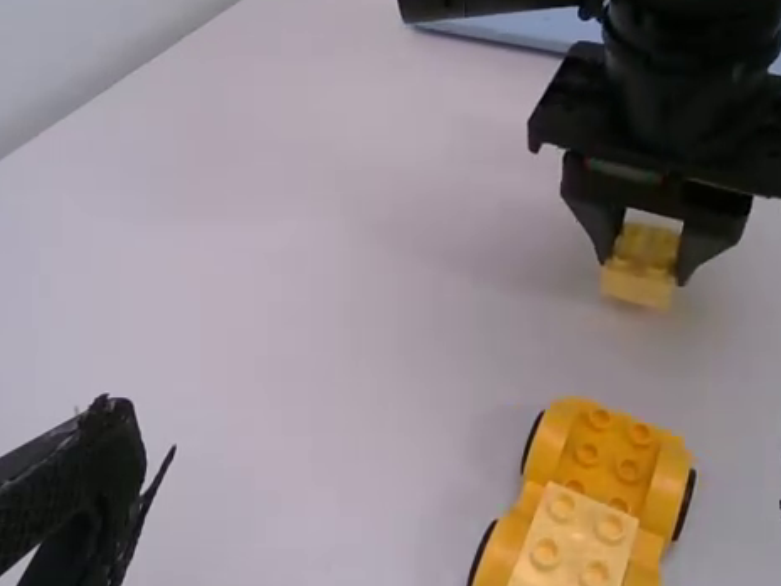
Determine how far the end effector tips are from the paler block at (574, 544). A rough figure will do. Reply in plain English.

Distance from the claw tips to the paler block at (574, 544) is estimated at 14 cm.

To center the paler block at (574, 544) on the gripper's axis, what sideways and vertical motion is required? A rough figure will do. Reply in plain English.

The alignment correction needed for the paler block at (574, 544) in gripper coordinates is 4 cm right and 12 cm down.

